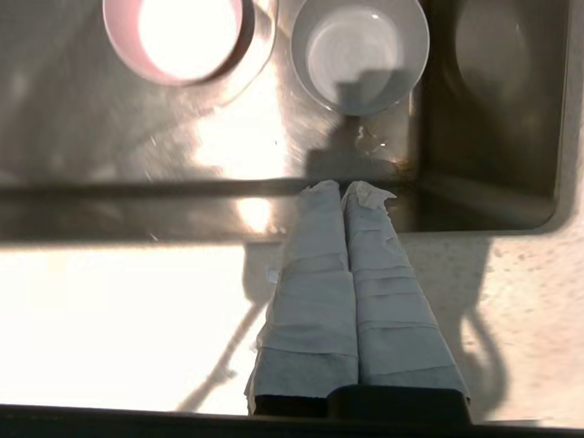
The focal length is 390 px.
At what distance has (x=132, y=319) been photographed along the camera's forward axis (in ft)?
0.648

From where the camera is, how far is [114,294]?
0.643 feet

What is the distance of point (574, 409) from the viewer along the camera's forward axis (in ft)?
0.656

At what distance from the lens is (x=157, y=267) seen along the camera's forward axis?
0.194 meters

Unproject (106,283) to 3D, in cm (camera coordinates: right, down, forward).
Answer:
(-9.1, 3.2, 19.5)

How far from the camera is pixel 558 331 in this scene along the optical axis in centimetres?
19.7

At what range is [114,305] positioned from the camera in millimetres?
197

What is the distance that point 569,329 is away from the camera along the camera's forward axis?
0.644ft

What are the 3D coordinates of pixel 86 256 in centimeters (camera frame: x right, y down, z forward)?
(-10.3, 1.9, 19.9)

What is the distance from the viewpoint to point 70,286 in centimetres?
19.6

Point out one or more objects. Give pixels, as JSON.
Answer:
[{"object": "grey-white bowl", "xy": [361, 55]}, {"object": "pink bowl", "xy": [176, 38]}]
